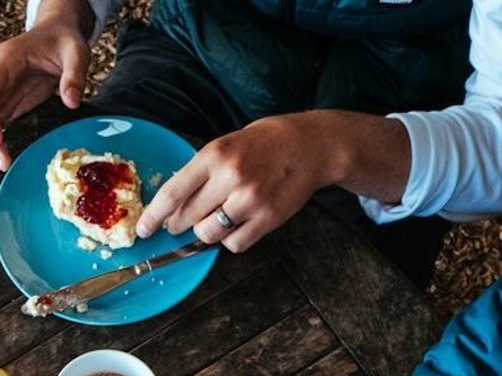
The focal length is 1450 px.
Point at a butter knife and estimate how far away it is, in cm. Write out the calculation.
Position in the image: (104, 283)
Edges: (22, 312), (210, 246)
Apparent span = √((210 − 22)² + (312 − 246)²) = 199 px
Actual span ≈ 18.6 cm
Depth = focal length × actual span ÷ apparent span = 1450 × 18.6 ÷ 199 = 135.5 cm
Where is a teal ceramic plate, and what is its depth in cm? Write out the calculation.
Position in the image: (54, 238)
Edges: (28, 149), (167, 306)
Apparent span = √((167 − 28)² + (306 − 149)²) = 210 px
Actual span ≈ 20.4 cm
Depth = focal length × actual span ÷ apparent span = 1450 × 20.4 ÷ 210 = 140.9 cm
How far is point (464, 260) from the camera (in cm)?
197.4
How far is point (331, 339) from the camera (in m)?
1.356
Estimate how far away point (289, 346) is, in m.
1.355
